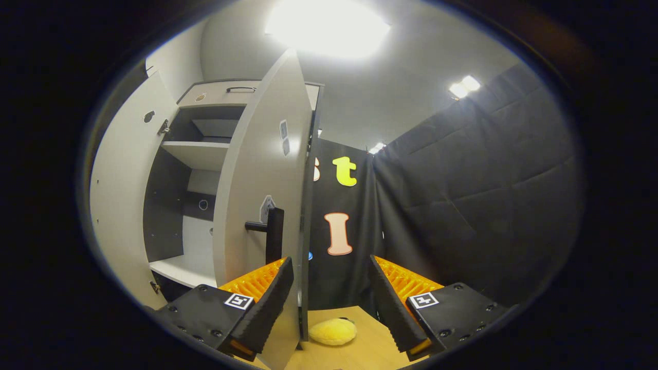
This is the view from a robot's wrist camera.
Is pixel (352, 309) nearer to the point the photo was taken from than pixel (360, 163)? Answer yes or no. yes
Please report the distance between the lens and pixel (449, 282). 53.7 centimeters
Give an estimate of the distance between pixel (249, 190) and pixel (369, 212). 106.2 centimeters
Find the distance between pixel (350, 182) and the camera. 118.3 centimeters
Do you think pixel (417, 213) or pixel (369, 212) is closer to the camera? pixel (417, 213)
Judging from the image, how far is pixel (449, 282) from pixel (350, 182)? 99.8 centimeters
